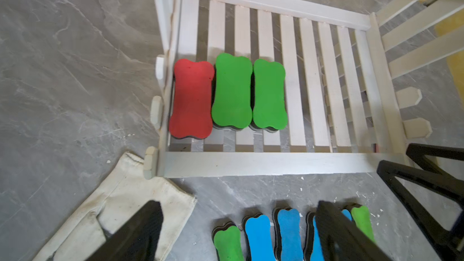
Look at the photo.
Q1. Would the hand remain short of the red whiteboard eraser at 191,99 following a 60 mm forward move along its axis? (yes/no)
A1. Yes.

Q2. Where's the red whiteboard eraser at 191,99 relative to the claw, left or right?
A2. left

